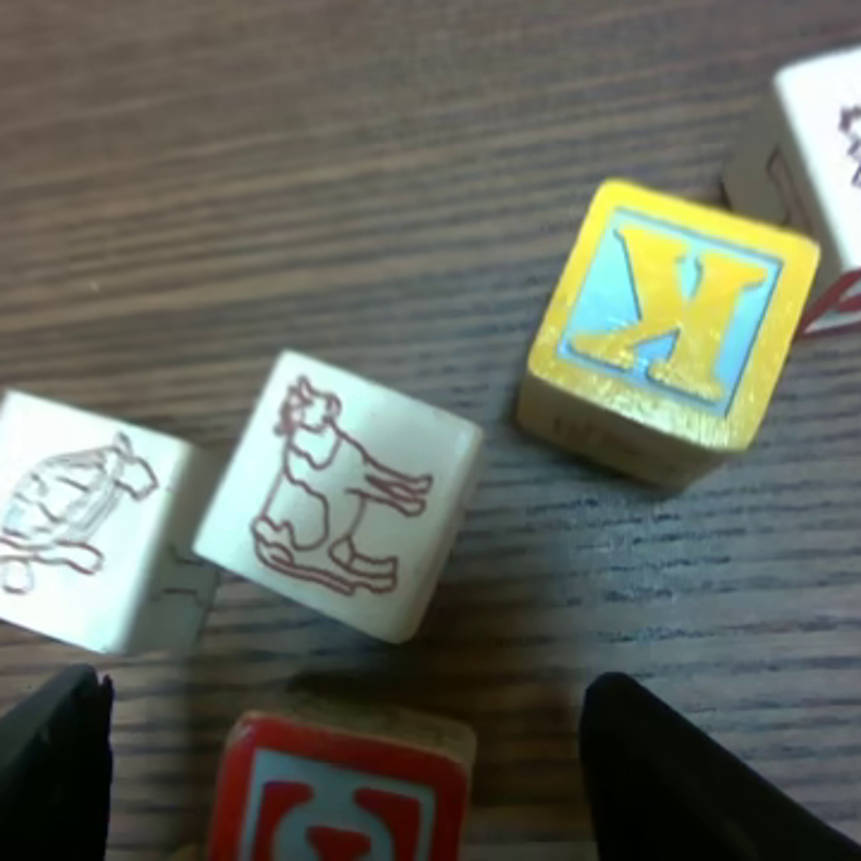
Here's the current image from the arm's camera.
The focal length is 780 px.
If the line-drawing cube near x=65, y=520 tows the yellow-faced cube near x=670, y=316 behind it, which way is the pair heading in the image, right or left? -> left
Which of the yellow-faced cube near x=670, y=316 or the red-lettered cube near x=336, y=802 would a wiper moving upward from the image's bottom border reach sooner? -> the red-lettered cube
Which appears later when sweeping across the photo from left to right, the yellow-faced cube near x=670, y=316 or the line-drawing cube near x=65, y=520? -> the yellow-faced cube
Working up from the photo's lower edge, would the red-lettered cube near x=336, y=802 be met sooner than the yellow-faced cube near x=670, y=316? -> yes
